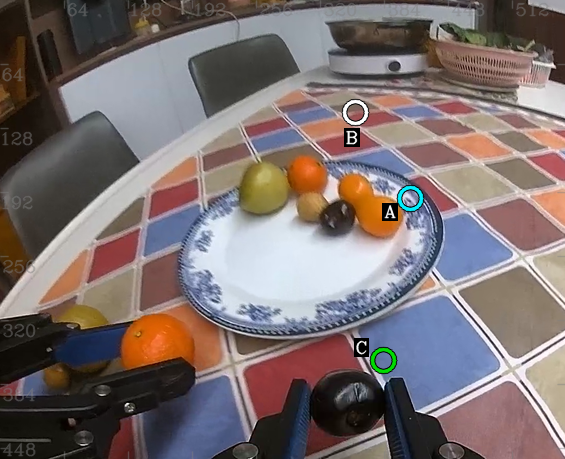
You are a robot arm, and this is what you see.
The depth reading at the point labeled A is 277 mm.
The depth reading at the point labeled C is 175 mm.
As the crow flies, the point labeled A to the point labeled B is 292 mm.
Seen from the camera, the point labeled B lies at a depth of 518 mm.
